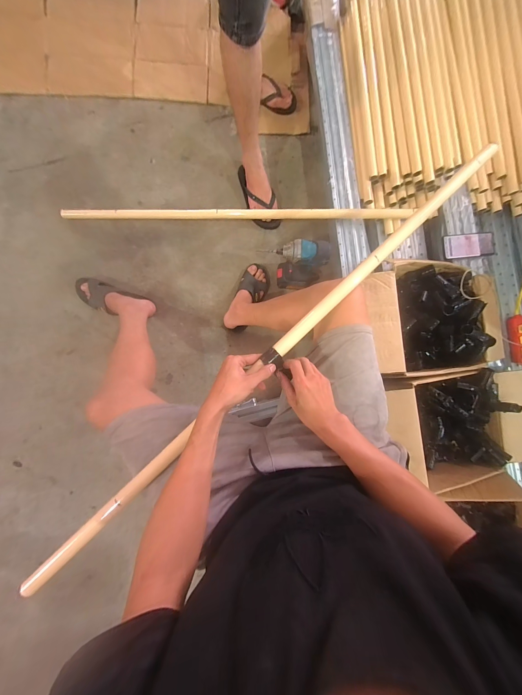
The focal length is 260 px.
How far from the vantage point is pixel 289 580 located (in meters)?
0.25

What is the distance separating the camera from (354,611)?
0.689ft

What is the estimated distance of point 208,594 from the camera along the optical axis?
0.27 m

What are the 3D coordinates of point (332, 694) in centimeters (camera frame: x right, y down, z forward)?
(4.9, 23.3, 16.8)

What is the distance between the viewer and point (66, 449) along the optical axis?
0.91 metres

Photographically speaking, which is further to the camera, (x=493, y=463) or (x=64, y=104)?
(x=64, y=104)

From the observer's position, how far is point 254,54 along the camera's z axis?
2.108 feet

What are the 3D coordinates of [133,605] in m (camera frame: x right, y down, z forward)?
(-0.142, 0.290, 0.298)

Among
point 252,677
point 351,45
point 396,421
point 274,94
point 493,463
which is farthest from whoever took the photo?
point 274,94

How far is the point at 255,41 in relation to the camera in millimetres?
614

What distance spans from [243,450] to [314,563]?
23.1 centimetres

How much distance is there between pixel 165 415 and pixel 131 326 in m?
0.35

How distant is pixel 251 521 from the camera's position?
1.148 ft

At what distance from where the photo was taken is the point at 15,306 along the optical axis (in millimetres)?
942

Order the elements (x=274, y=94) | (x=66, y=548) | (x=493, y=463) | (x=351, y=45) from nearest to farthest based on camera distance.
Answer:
(x=66, y=548)
(x=493, y=463)
(x=351, y=45)
(x=274, y=94)

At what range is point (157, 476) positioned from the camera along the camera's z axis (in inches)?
18.80

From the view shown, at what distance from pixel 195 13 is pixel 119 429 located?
1452 millimetres

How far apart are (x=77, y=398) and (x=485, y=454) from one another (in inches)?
50.92

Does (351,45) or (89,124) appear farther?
(89,124)

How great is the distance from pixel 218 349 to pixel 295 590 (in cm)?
75.0

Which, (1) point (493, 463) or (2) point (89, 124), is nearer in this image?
(1) point (493, 463)

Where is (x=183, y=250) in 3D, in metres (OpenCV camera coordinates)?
(-0.272, -0.348, 0.969)

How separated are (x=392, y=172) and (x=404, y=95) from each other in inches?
8.75
